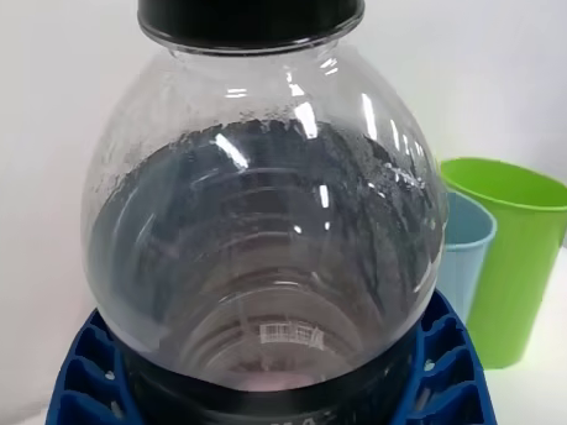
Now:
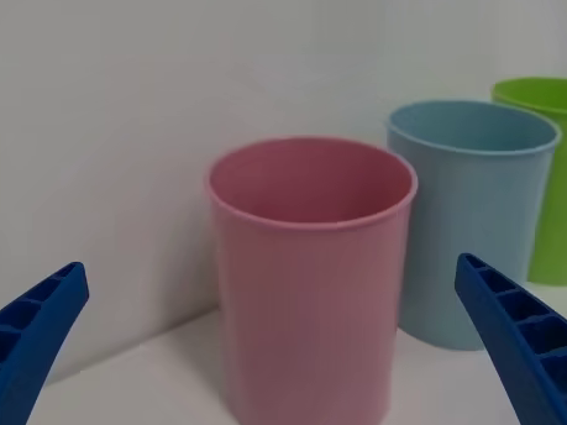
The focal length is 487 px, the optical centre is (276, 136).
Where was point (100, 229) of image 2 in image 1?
[26, 287]
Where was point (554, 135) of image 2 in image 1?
[491, 228]
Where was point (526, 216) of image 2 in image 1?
[458, 307]
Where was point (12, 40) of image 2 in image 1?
out of view
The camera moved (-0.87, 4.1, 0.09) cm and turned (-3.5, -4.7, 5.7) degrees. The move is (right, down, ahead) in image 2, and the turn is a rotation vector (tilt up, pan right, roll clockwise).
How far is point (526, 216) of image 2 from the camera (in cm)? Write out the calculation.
Same point in image 1: (458, 307)
Lens distortion: small
With the camera's turn undone = (458, 307) rotated by (3.5, 4.7, -5.7) degrees = (516, 259)
Disparity in y = 259 - 216 = 43 px
Pixels from centre = 259 - 136 = 123 px
Depth = (focal length × move down - pixels from centre × move ahead) / disparity = (487 × 4.1 - 123 × 0.09) / 43 = (1996.7 - 11.07) / 43 = 1985.63 / 43 = 46.2 cm
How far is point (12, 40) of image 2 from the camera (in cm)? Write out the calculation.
Same point in image 1: out of view, so can't triangulate
Depth ≈ 37.7 cm
